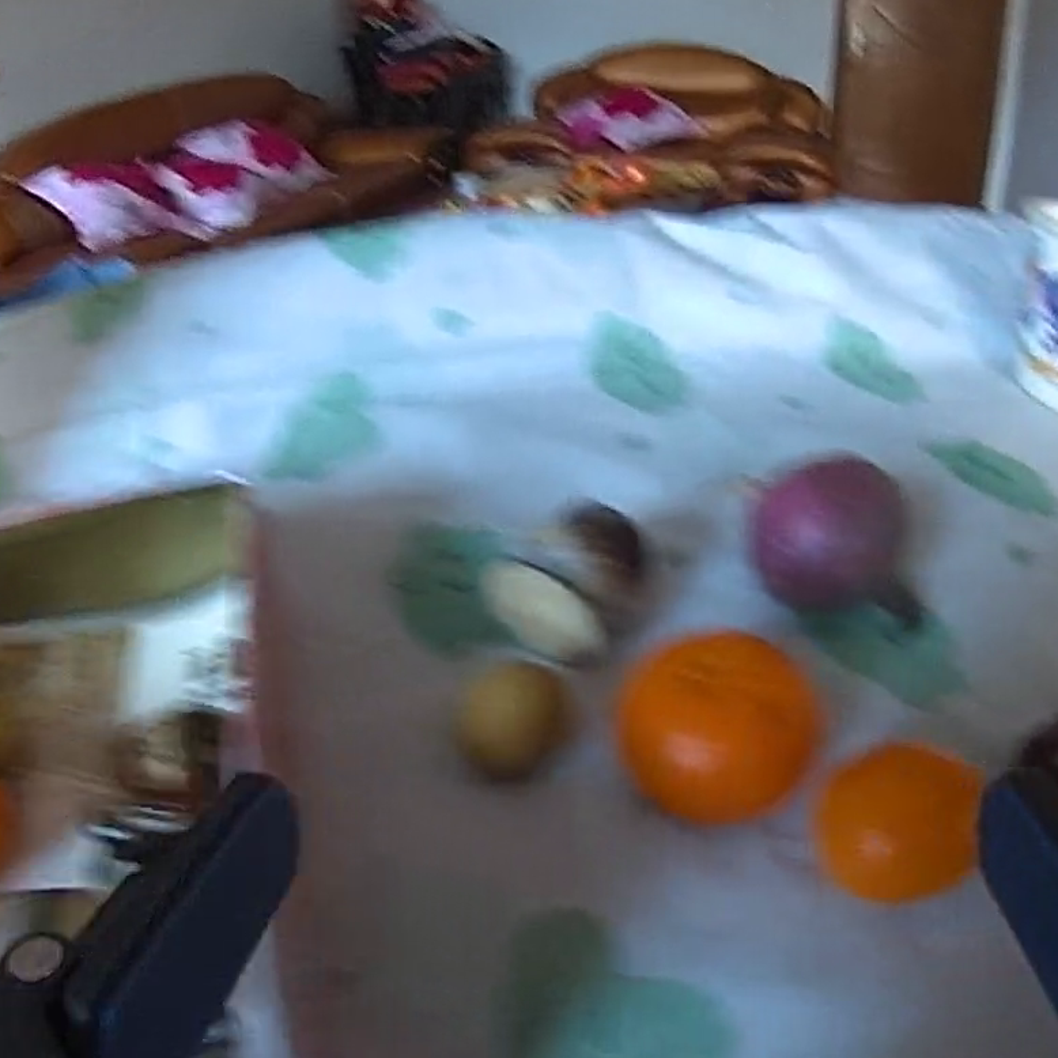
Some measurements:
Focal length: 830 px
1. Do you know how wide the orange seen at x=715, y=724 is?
That'd be about 5 centimetres.
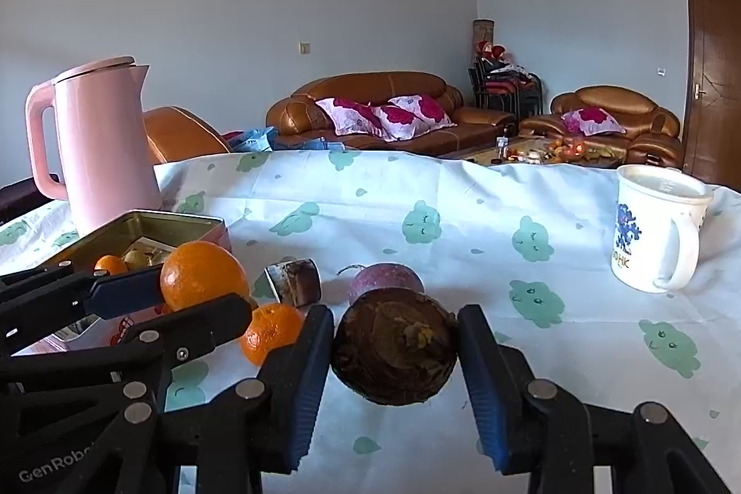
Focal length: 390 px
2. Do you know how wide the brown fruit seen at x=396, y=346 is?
That'd be about 4 centimetres.
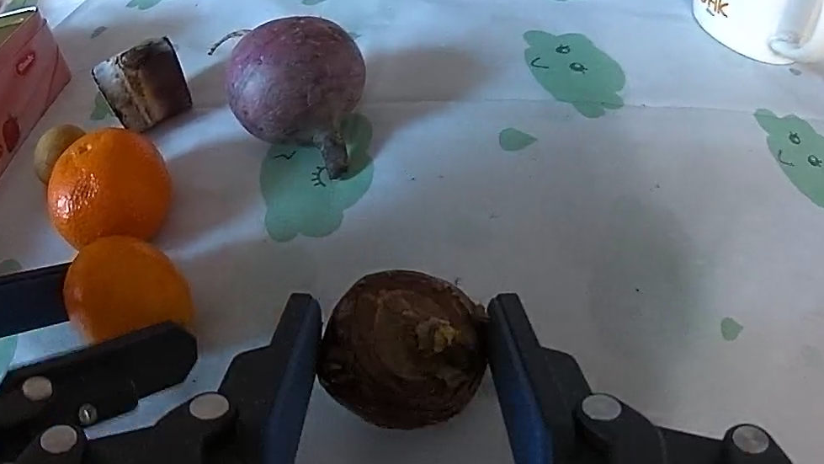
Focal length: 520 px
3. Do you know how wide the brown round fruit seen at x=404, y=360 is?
That'd be about 4 centimetres.
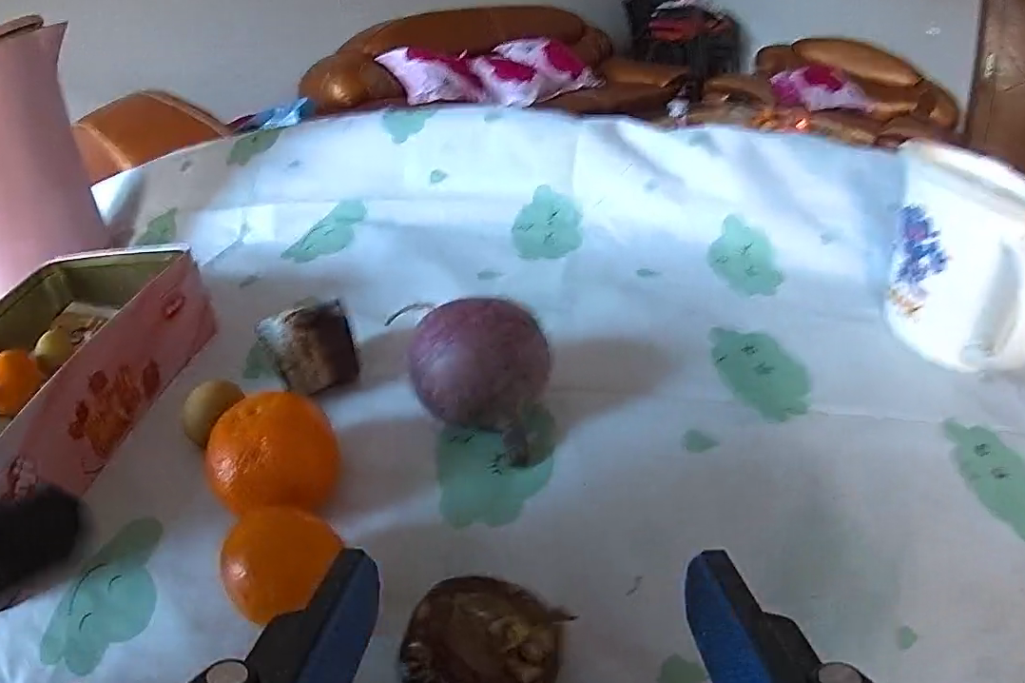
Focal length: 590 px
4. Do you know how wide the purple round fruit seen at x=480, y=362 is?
That'd be about 5 centimetres.
